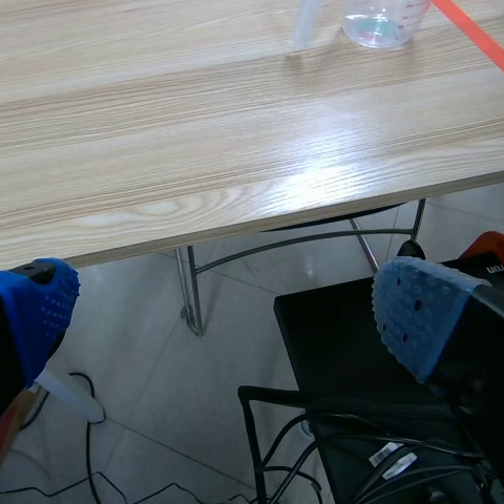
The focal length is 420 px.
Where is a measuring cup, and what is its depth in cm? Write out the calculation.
Pixel: (375, 23)
Opposite edges: (343, 24), (419, 24)
Size in pixels = 419 − 343 = 76 px
True size ≈ 7.0 cm
Distance = focal length × true size / size in pixels = 420 × 7.0 / 76 = 38.7 cm
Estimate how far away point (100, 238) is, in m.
0.314
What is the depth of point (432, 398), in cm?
44.5
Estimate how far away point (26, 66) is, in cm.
44.3
